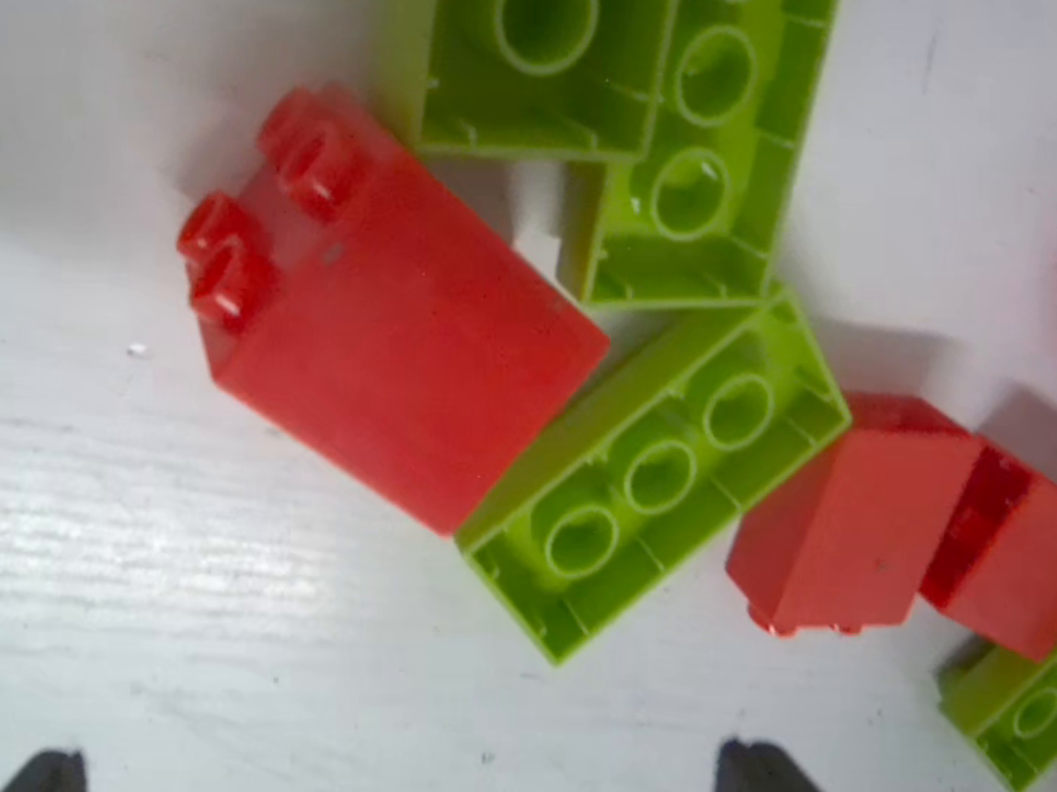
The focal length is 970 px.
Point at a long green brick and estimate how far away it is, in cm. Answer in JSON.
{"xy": [708, 418], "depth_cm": 15.6}
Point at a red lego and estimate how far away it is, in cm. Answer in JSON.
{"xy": [385, 328], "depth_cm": 11.0}
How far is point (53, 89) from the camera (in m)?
0.12
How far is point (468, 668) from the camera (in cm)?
17.6
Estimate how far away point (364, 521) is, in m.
0.16
